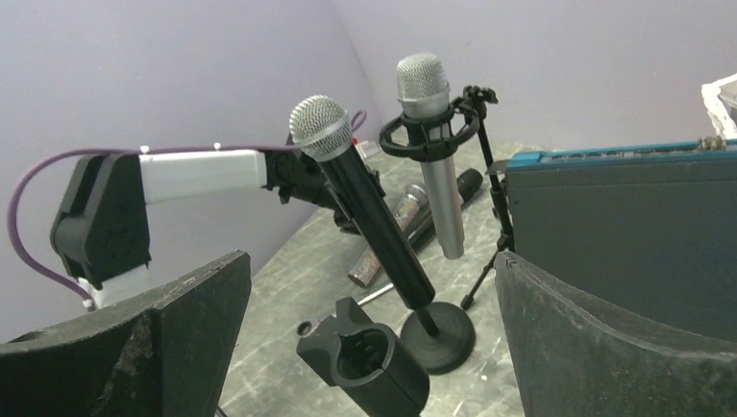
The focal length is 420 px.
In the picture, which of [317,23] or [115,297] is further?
[317,23]

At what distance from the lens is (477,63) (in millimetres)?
771

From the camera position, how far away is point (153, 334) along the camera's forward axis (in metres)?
0.09

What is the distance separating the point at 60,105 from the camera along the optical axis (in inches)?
24.45

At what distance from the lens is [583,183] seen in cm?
33.5

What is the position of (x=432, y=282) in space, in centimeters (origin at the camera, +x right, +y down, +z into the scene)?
(10.6, 12.0, 67.7)

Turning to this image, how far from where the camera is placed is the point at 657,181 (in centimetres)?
30.7

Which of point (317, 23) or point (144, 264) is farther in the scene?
point (317, 23)

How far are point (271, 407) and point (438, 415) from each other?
10.37 inches

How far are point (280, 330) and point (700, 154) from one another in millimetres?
653

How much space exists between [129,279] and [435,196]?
33.9 cm

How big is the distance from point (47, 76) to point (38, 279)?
0.992 ft

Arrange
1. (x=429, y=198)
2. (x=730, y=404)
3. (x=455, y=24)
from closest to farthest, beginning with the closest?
(x=730, y=404)
(x=429, y=198)
(x=455, y=24)

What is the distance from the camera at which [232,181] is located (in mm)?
540

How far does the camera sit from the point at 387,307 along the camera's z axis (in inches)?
26.70

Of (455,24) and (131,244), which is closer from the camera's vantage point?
(131,244)

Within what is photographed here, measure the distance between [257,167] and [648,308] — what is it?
0.46 meters

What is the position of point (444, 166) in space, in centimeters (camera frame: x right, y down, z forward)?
(7.6, -4.2, 41.2)

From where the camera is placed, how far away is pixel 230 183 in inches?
21.26

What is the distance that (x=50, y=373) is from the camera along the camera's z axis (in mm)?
64

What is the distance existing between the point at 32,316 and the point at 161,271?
7.48 inches

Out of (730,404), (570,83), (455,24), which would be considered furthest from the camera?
(455,24)

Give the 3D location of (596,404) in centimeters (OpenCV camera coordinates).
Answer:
(4.2, 3.6, 7.4)
